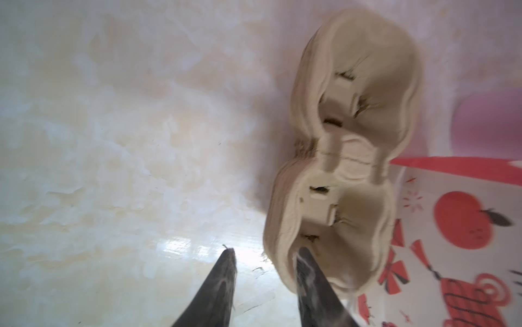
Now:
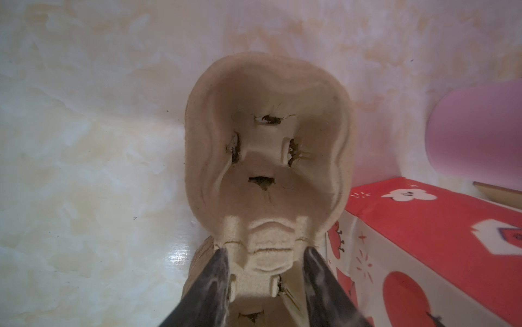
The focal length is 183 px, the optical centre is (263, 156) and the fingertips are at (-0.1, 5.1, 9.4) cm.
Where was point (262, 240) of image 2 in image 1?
[350, 151]
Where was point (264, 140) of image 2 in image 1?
[339, 91]
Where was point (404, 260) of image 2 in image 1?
[457, 181]
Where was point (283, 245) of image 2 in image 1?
[364, 159]
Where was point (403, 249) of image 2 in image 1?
[456, 174]
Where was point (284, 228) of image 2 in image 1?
[366, 146]
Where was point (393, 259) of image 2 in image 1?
[446, 184]
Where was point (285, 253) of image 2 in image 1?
[364, 166]
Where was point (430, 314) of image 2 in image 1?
[482, 210]
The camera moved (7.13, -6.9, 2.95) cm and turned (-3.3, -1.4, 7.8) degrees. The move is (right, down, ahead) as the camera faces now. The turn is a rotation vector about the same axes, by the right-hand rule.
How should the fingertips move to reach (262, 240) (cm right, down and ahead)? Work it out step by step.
Match in image 1: (350, 151)
Lens distortion: small
With the camera's turn undone = (350, 151) rotated by (3.3, 1.4, -7.8) degrees = (354, 128)
Parallax in y = 128 - 240 = -112 px
Pixels from centre = 128 - 156 = -28 px
Depth = (focal length * move down - pixels from centre * move ahead) / parallax = (183 * (-6.9) - (-28) * 2.95) / (-112) = (-1262.7 - (-82.6)) / (-112) = -1180.1 / (-112) = 10.5 cm
Right of the camera: about -0.1 cm
Down from the camera: about 4.5 cm
From the fingertips = (right, down, depth) - fingertips = (-0.1, 4.5, 10.5) - (-0.1, 5.1, 9.4) = (0.0, -0.6, 1.1) cm
If I closed now, would that point be between the fingertips? maybe
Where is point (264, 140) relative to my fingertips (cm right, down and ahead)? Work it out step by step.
Match in image 1: (339, 91)
Lens distortion: small
With the camera's turn undone = (339, 91) rotated by (3.3, 1.4, -7.8) degrees = (336, 68)
Parallax in x = 336 - 264 = 72 px
Pixels from centre = 336 - 263 = 73 px
Depth = (focal length * move right - pixels from centre * move ahead) / parallax = (183 * 7.13 - 73 * 2.95) / 72 = (1304.79 - 215.35) / 72 = 1089.44 / 72 = 15.1 cm
Right of the camera = (x - centre x) * depth / focal length = (264 - 263) * 15.1 / 183 = 0.1 cm
Down from the camera = (y - centre y) * depth / focal length = (140 - 156) * 15.1 / 183 = -1.3 cm
From the fingertips = (right, down, depth) - fingertips = (0.1, -1.3, 15.1) - (-0.1, 5.1, 9.4) = (0.2, -6.4, 5.7) cm
If I closed now, would that point be between the fingertips? no
